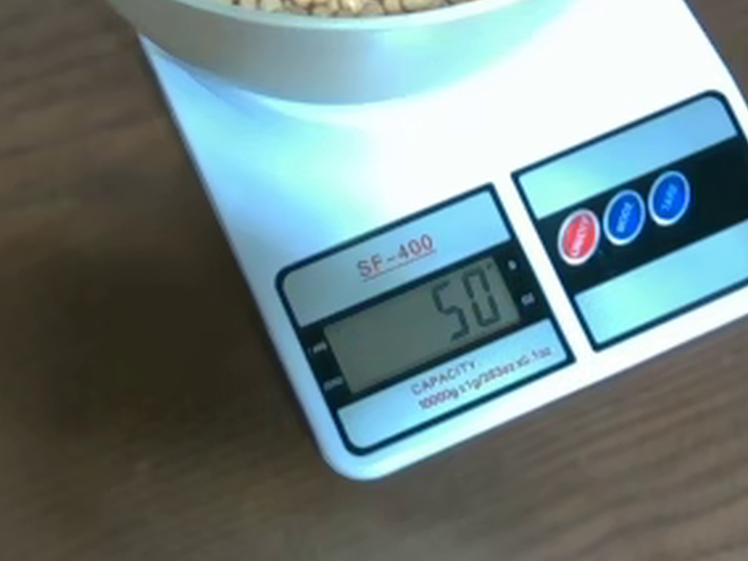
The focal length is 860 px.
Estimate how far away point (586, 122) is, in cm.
24.2
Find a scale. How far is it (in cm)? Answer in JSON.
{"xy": [504, 230], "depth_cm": 23.7}
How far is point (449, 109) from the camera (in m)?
0.242
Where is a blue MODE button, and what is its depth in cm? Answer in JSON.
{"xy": [667, 198], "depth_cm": 23.9}
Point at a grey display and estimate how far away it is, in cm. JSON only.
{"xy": [451, 309], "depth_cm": 23.4}
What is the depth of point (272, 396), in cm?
24.8
